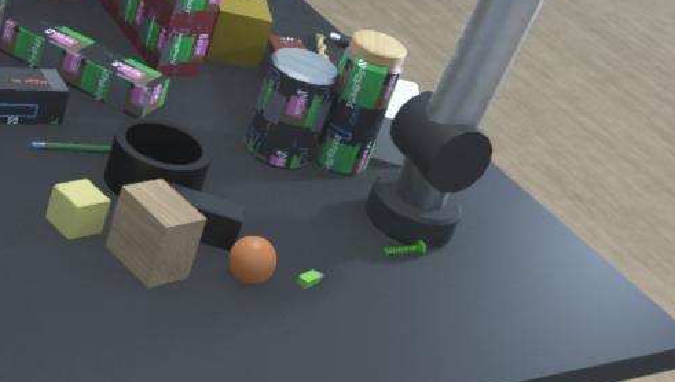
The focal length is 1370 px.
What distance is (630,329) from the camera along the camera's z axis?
4.511 ft

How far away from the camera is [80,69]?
142.7cm

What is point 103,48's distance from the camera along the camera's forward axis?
57.34 inches

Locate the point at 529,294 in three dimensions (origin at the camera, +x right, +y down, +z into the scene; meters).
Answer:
(0.191, 0.103, 1.370)

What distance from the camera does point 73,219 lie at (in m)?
1.185

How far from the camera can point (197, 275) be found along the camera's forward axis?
1.213m

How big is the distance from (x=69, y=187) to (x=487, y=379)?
406mm

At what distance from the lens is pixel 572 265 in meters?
1.450

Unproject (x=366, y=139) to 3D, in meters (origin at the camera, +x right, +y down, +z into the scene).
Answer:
(0.030, -0.054, 1.440)

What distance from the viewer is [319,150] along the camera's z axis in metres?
1.454

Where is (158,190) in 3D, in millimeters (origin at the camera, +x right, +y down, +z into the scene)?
(-156, -1, 1191)

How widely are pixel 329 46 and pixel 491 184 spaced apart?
32.4 cm

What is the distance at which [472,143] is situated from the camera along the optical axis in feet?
4.380

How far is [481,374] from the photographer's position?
4.013ft
